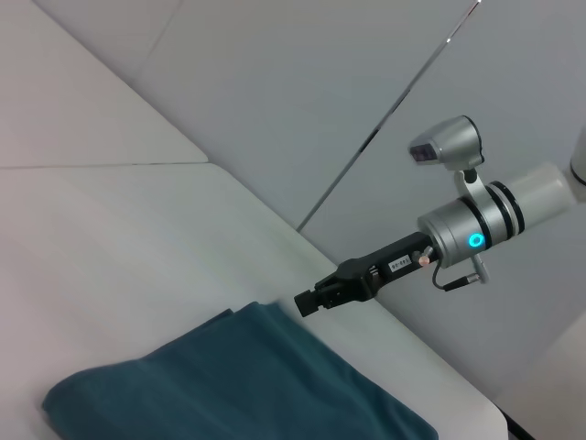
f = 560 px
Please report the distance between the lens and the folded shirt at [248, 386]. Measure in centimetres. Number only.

45.3

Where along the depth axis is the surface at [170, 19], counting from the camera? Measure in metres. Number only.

0.907

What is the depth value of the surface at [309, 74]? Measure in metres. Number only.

0.838

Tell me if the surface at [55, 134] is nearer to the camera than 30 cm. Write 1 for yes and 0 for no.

0

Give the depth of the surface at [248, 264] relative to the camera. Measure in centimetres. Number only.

66.6

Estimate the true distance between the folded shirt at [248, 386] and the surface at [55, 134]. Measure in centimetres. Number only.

36.8

